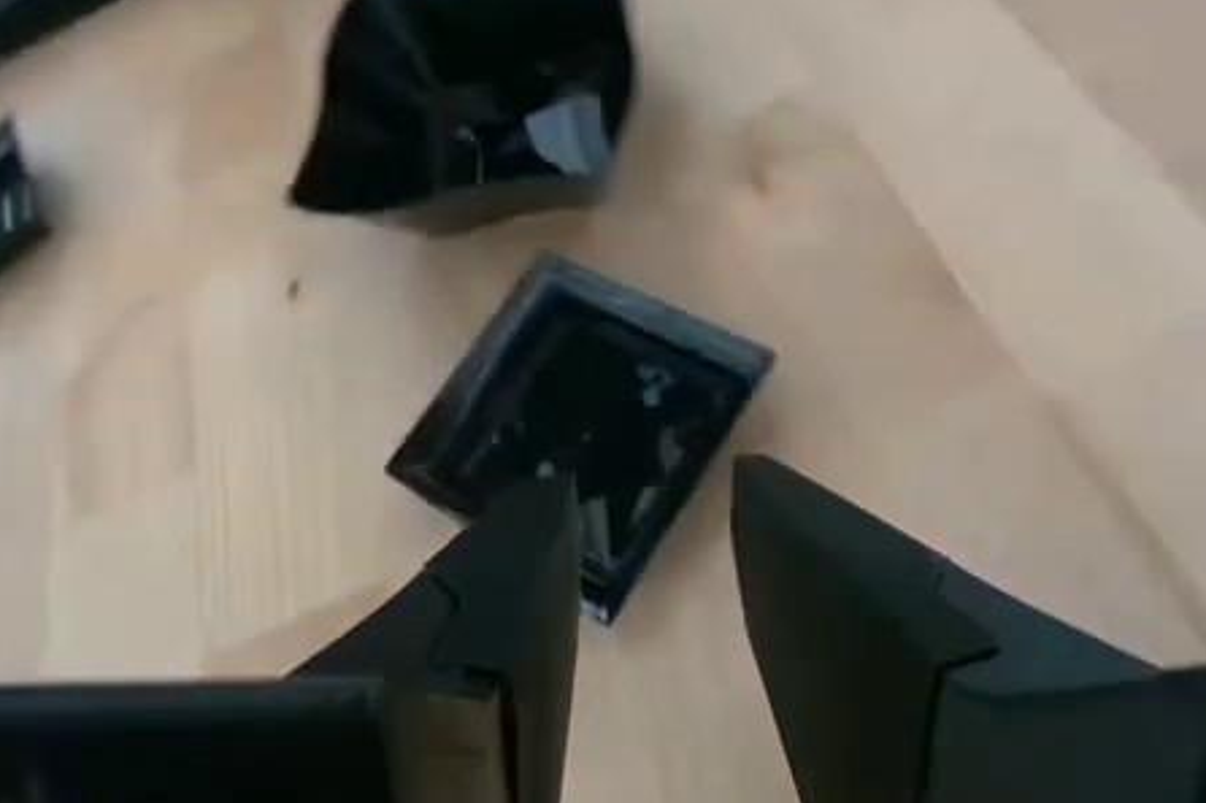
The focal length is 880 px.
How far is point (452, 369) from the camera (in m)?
0.215
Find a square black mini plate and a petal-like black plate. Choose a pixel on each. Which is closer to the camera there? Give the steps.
Square black mini plate: pixel (596, 393), depth ≈ 18.8 cm
Petal-like black plate: pixel (482, 52), depth ≈ 23.0 cm
Compare the depths: 18.8 < 23.0
Answer: square black mini plate
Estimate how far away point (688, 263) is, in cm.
20.5
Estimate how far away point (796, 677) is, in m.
0.083
